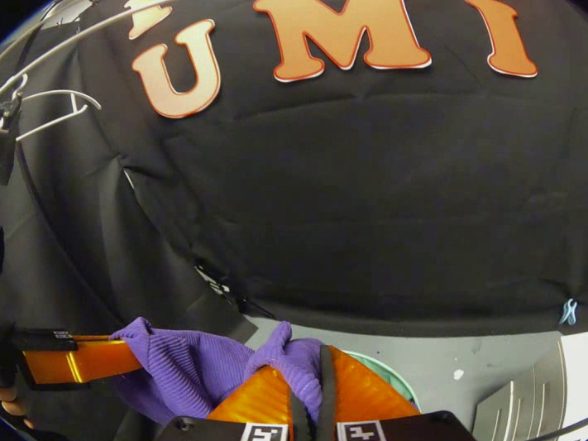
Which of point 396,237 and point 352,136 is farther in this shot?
point 396,237

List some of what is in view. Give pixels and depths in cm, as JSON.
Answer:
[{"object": "garment", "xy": [189, 368], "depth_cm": 11.9}]

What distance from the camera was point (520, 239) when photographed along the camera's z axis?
1.889 ft

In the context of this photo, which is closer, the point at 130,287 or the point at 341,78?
the point at 341,78

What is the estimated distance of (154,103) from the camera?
0.671 meters

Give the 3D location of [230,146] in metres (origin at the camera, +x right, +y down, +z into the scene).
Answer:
(-0.181, -0.238, 0.710)

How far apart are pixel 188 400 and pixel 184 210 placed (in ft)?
2.888

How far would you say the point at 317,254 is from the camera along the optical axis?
0.834 meters

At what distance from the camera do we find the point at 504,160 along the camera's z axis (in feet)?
1.619

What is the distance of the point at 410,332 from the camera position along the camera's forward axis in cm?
92.4

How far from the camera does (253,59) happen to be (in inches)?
21.61

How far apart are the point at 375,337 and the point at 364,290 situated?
0.330 meters

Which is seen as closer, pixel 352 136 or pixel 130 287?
pixel 352 136

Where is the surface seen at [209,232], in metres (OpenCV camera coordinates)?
(-0.308, 0.048, 0.931)

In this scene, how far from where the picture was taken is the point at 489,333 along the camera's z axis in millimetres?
786

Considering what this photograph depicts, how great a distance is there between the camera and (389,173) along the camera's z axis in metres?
0.624

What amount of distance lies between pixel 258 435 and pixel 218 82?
76.2 cm

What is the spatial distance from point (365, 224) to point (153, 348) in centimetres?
67.4
